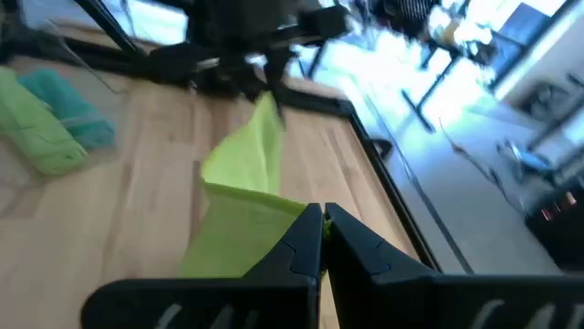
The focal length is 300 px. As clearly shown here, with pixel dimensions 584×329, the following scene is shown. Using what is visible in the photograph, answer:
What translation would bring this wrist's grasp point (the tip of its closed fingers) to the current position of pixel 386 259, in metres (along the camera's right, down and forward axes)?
(0.009, 0.002, -0.044)

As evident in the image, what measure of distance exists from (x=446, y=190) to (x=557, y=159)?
6.733ft

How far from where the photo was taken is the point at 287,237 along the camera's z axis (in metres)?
0.078

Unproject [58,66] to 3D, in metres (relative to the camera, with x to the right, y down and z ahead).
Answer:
(-0.449, -0.188, 0.554)

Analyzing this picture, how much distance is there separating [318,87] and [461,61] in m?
2.708

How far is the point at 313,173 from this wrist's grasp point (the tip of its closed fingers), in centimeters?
50.4

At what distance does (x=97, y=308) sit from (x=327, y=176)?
1.934 ft

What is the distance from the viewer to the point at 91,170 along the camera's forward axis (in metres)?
0.431

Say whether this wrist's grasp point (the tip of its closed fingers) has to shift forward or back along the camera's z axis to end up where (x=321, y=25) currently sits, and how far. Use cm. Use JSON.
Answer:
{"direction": "forward", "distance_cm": 15.0}

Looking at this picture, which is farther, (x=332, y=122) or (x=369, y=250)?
(x=332, y=122)

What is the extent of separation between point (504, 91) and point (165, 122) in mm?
4881

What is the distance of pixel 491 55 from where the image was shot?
9.347 ft

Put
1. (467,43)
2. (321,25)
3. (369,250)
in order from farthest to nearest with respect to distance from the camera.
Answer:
(467,43) → (321,25) → (369,250)

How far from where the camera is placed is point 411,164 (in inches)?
98.30

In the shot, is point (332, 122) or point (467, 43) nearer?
point (332, 122)

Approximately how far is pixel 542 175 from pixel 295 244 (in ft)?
13.185

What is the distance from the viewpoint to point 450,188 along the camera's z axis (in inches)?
96.93

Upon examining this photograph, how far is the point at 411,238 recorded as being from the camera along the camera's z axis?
57.7 centimetres

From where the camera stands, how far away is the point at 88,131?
43.3cm

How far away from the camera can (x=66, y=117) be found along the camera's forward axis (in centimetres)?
42.8

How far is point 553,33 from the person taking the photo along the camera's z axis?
365.9cm

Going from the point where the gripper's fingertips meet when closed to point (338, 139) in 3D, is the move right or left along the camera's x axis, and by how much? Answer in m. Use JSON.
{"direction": "right", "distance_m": 0.093}

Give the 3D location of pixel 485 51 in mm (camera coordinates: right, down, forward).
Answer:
(1824, -1098, 2825)

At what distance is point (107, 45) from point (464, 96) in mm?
4563

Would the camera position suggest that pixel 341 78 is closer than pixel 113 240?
No

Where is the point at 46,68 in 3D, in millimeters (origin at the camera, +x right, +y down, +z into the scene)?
(-397, -153, 465)

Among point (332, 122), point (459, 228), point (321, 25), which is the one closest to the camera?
point (321, 25)
